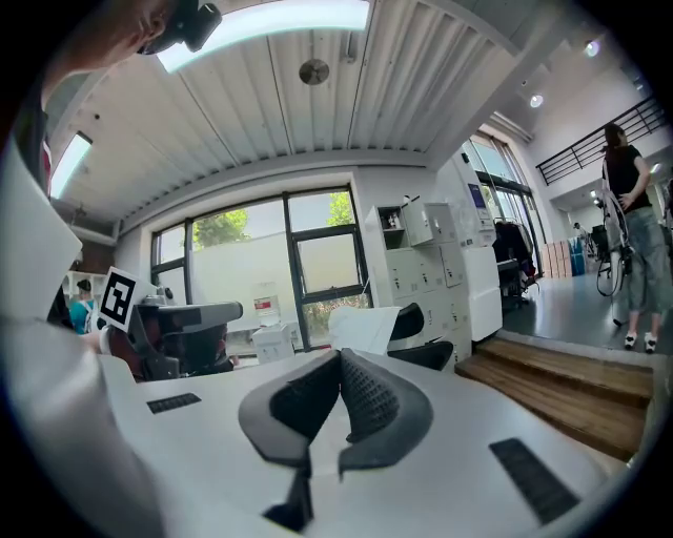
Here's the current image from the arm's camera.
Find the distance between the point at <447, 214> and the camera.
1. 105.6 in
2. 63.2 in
2. 63.2 in
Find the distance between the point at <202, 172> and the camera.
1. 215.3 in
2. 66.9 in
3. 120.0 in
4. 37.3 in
2. 66.9 in
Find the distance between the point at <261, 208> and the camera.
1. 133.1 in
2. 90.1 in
2. 90.1 in
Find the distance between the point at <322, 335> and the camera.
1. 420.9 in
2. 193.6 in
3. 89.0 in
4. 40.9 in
3. 89.0 in
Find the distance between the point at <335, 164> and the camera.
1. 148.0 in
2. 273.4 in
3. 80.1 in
3. 80.1 in
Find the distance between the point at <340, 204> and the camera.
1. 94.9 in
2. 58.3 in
1. 94.9 in
